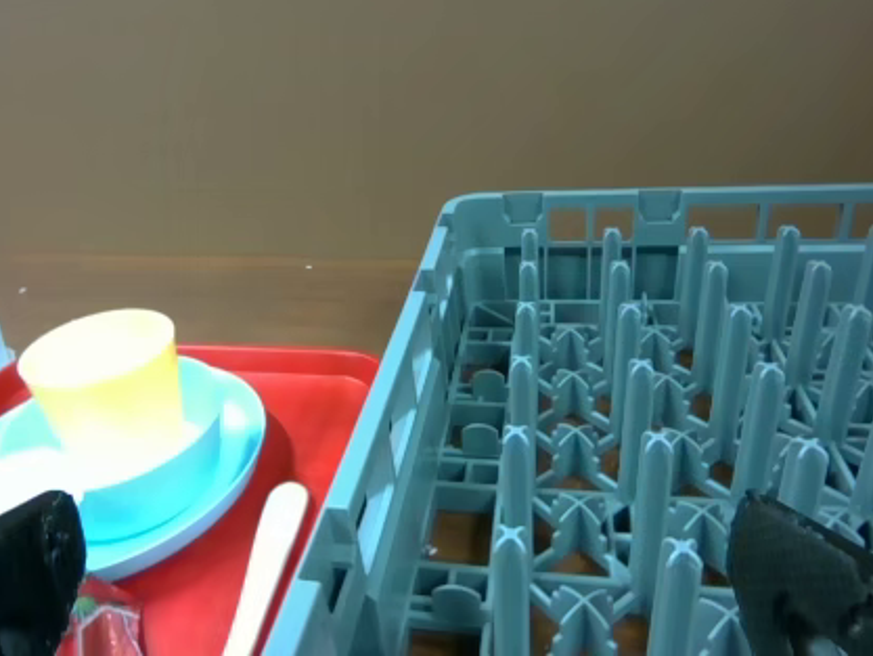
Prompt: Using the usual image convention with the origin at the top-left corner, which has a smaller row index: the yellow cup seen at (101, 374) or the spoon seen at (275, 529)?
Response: The yellow cup.

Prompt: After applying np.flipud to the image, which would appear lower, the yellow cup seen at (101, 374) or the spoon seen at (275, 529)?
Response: The yellow cup.

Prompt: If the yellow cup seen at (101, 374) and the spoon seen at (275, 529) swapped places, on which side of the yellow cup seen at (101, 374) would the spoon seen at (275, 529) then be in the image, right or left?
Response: Left.

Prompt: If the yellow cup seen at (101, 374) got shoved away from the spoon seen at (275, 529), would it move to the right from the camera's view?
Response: No.

